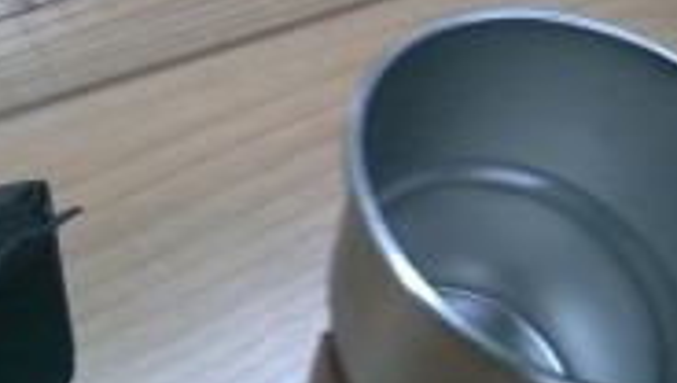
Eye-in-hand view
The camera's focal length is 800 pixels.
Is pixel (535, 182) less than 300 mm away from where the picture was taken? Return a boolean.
true
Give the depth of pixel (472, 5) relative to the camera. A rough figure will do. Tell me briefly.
Looks like 287 mm.
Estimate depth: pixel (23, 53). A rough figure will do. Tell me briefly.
Close to 237 mm.
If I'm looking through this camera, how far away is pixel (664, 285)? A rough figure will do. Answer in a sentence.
It's roughly 158 mm from the lens.
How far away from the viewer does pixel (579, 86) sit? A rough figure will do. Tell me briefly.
155 mm, roughly.
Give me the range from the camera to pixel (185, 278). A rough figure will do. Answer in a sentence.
Its depth is about 198 mm.
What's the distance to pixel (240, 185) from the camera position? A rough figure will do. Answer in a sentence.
Its depth is about 219 mm.
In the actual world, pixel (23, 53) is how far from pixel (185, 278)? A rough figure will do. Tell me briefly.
About 89 mm.
